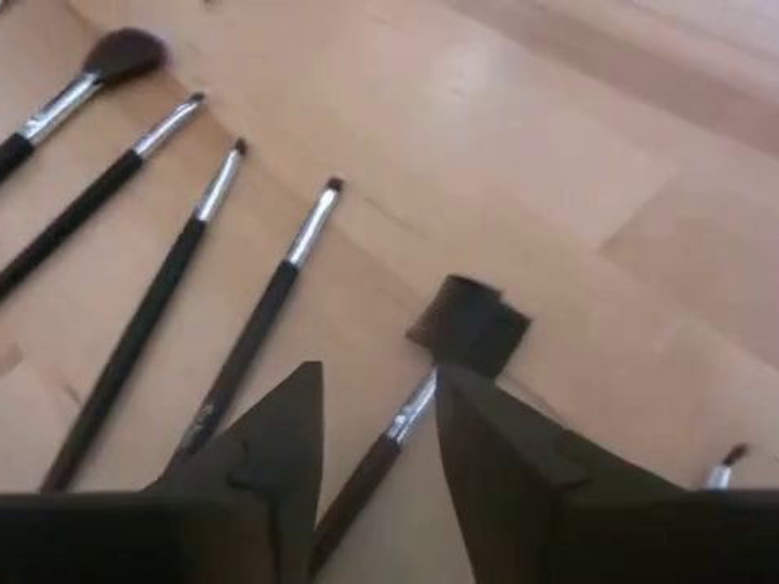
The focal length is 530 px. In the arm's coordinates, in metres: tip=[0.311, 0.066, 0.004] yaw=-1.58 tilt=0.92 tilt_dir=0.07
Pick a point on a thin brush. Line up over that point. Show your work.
Thin brush: pixel (99, 404)
Going straight down, the gripper lands at: (387, 420)
Offset right in the picture: about -0.073 m
Offset up in the picture: about 0.005 m
Picture right, in the arm's axes = (cos(yaw), sin(yaw)) = (cos(-1.58), sin(-1.58)) = (-0.009, -1.000)
Picture up, in the arm's axes = (-sin(yaw), cos(yaw)) = (1.000, -0.009)
Move = offset right * picture right + offset up * picture up = -0.073 * (-0.009, -1.000) + 0.005 * (1.000, -0.009) = (0.006, 0.073) m
Target = tip + move = (0.311, 0.066) + (0.006, 0.073) = (0.317, 0.139) m
Length of the move = sqrt(0.006^2 + 0.073^2) = 0.073 m
Lined up before moving (within 0.02 m)? 0.073 >= 0.02, so no
